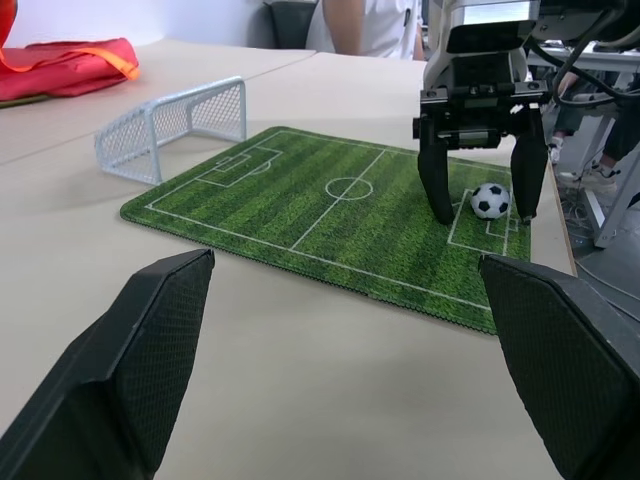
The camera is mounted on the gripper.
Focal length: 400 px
The spot at pixel <212, 140> sits 0.346m from the camera.
The distance from the camera to the spot at pixel <63, 47> is 0.523m.
Measured from the camera, the spot at pixel <554, 298> is 0.071m away.
The distance from the spot at pixel <564, 352> to the spot at pixel <212, 140> is 0.329m.
In camera coordinates, the spot at pixel <564, 352> has a depth of 0.068m.
